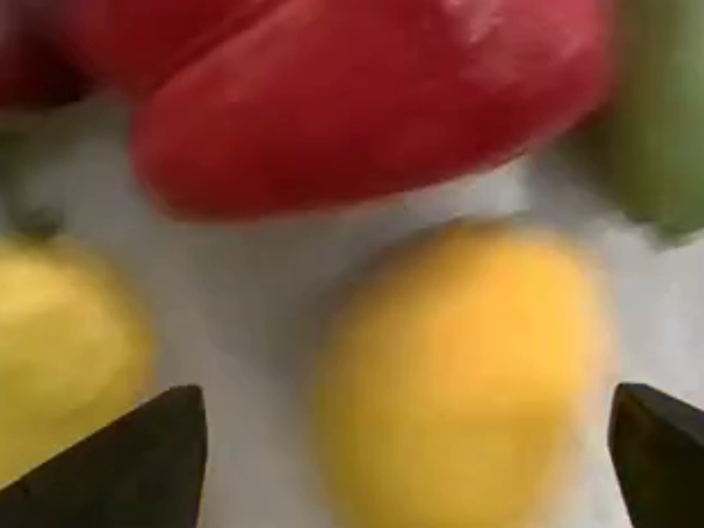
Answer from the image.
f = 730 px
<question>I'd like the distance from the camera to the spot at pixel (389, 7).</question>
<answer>Roughly 9.3 centimetres</answer>
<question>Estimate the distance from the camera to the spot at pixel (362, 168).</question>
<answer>Roughly 10.4 centimetres</answer>
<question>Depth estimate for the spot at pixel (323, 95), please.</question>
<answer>Roughly 9.9 centimetres</answer>
